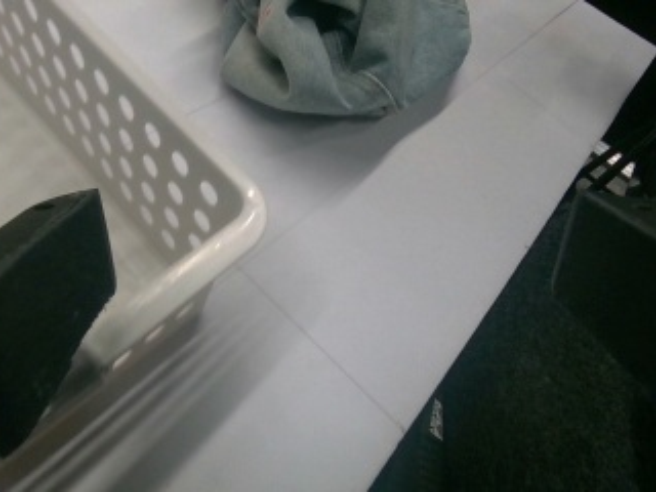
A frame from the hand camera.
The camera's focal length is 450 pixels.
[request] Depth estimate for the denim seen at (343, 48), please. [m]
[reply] It's roughly 0.240 m from the lens.
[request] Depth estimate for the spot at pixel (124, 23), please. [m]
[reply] It's roughly 0.277 m from the lens.
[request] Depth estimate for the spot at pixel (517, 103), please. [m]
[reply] It's roughly 0.374 m from the lens.
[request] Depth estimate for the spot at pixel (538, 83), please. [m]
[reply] It's roughly 0.403 m from the lens.
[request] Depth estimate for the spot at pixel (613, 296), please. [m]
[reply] It's roughly 0.079 m from the lens.
